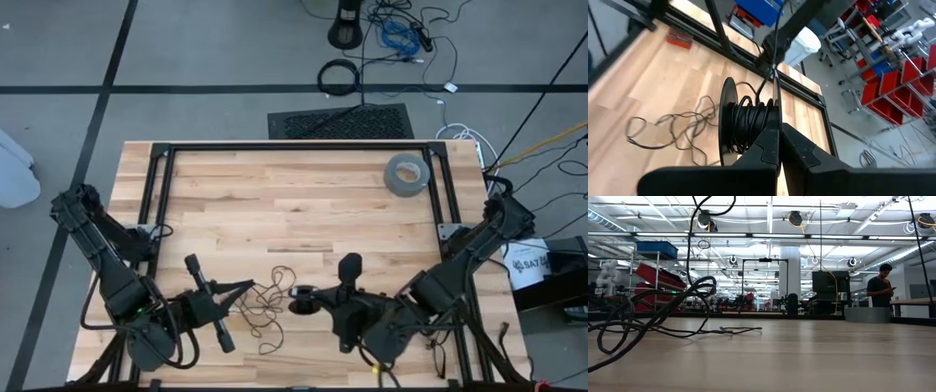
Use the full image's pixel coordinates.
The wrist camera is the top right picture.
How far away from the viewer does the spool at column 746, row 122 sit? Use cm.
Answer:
11.7 centimeters
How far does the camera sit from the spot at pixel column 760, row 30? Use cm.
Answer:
247.4 centimeters
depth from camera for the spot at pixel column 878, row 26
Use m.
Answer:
3.524 meters
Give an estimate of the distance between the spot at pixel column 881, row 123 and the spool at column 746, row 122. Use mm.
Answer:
4357 millimeters
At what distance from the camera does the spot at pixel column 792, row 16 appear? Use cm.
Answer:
52.7 centimeters
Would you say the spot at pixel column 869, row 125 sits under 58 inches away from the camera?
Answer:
No
